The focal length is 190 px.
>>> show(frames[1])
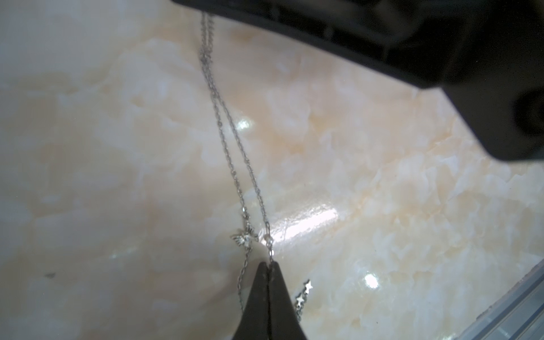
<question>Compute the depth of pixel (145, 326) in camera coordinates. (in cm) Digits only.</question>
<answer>8.3</answer>
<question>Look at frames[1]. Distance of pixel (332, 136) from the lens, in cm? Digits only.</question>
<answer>11.2</answer>
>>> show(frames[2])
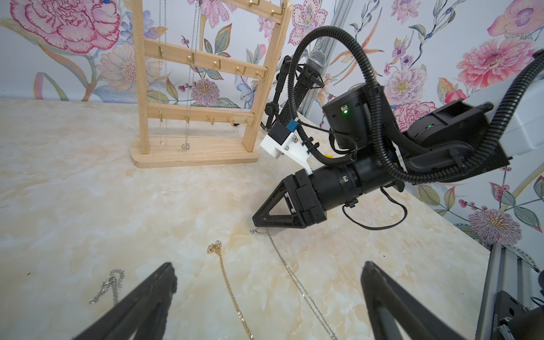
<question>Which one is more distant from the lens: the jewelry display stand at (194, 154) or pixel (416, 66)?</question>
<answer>pixel (416, 66)</answer>
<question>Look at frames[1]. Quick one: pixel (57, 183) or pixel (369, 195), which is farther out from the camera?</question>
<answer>pixel (369, 195)</answer>
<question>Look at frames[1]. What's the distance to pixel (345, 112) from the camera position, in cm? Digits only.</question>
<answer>11.4</answer>
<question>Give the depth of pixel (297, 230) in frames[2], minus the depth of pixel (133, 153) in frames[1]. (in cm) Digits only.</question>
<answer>24.2</answer>
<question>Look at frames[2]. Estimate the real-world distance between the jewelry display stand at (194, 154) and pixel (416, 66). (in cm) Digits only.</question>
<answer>67.7</answer>
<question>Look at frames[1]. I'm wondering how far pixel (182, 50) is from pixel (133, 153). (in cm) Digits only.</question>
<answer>4.8</answer>
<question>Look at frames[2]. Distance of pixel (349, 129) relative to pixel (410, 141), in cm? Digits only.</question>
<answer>6.3</answer>
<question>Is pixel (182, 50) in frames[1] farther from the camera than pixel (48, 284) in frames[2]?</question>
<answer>no</answer>
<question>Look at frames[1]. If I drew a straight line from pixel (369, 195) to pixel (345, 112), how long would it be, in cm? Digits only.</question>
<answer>5.1</answer>
